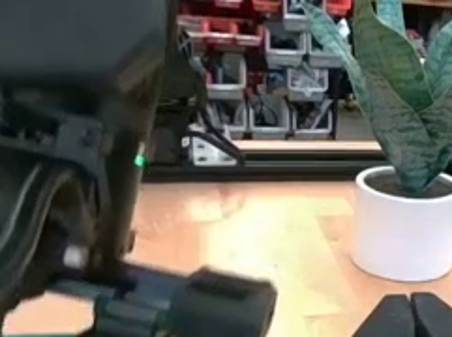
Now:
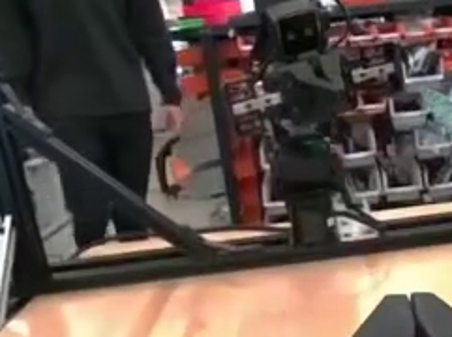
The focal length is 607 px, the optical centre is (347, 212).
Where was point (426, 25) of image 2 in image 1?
out of view
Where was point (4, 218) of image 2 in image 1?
out of view
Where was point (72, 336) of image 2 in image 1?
out of view
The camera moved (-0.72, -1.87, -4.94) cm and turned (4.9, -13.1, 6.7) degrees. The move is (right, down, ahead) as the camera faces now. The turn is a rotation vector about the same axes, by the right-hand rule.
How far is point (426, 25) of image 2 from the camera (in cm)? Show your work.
In image 1: out of view, so can't triangulate
Estimated depth ~ 218.1 cm
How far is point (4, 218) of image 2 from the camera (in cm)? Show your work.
In image 1: out of view, so can't triangulate
Estimated depth ~ 72.0 cm
